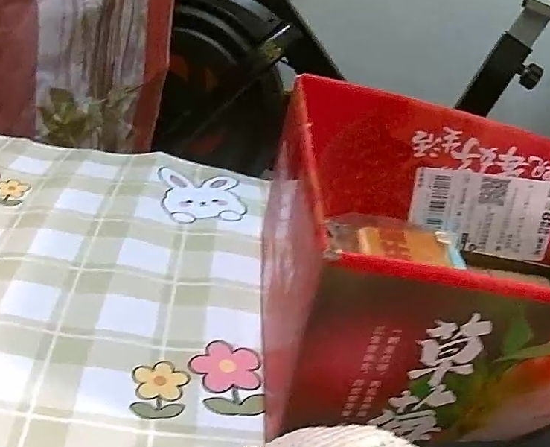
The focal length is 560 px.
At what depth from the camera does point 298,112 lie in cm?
32.8

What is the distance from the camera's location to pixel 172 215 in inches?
17.33

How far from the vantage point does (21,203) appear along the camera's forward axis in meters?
0.42

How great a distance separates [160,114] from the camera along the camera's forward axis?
1.17 metres

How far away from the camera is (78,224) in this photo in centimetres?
40.4

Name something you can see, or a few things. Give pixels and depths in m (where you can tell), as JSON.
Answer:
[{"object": "orange packet", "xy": [400, 243]}, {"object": "worktop", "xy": [5, 288], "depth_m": 0.329}]

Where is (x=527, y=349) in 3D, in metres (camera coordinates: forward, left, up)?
(0.212, -0.106, -0.051)

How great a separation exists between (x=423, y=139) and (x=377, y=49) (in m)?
0.97

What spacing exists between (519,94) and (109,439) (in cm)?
130.6

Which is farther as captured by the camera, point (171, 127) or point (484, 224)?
point (171, 127)

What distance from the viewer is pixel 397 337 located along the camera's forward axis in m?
0.21

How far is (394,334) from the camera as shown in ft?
0.68

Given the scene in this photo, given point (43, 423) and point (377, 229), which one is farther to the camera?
point (377, 229)

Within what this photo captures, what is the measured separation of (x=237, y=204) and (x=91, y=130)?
0.46m

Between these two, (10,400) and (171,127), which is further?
(171,127)

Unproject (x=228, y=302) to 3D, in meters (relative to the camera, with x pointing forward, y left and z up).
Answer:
(0.360, 0.031, -0.050)

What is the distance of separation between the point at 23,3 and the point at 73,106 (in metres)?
0.21

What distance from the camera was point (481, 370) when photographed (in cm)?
21.8
